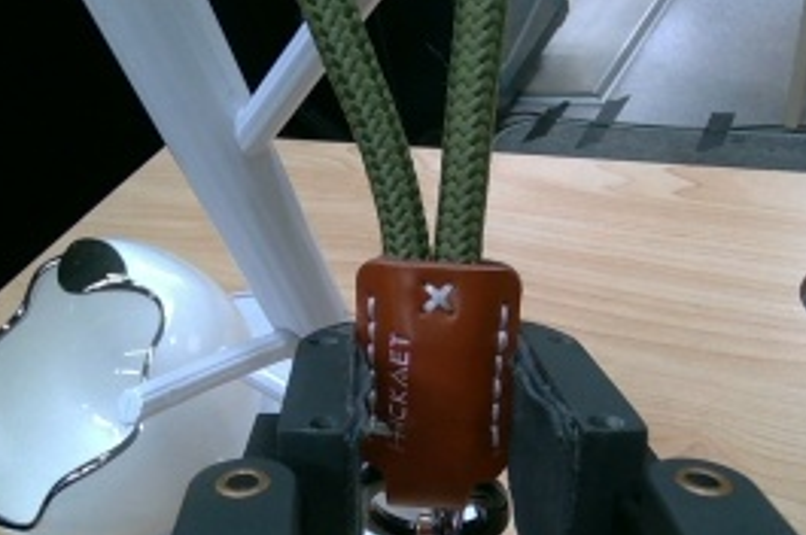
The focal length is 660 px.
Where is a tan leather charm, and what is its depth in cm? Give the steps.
Position in the image: (436, 326)
Edge pixels: (437, 262), (437, 506)
Apparent size = 506 − 262 = 244 px
True size ≈ 3.4 cm
Depth = focal length × true size / apparent size = 660 × 3.4 / 244 = 9.2 cm
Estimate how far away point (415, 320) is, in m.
0.087
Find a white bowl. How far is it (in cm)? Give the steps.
Position in the image: (83, 472)
Edge pixels: (7, 534), (204, 275)
Apparent size = √((204 − 7)² + (534 − 275)²) = 325 px
True size ≈ 12.3 cm
Depth = focal length × true size / apparent size = 660 × 12.3 / 325 = 25.0 cm
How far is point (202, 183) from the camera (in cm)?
13.6
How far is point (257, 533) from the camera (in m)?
0.063
